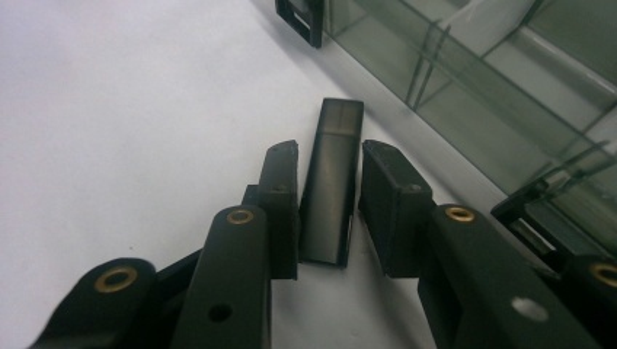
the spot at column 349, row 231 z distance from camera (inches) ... 3.9
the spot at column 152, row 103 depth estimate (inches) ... 5.3
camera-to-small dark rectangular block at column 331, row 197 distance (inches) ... 3.8
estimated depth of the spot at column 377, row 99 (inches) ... 4.9
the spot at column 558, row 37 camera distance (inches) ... 4.8
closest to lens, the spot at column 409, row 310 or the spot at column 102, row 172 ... spot at column 409, row 310
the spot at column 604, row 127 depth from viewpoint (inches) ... 4.4
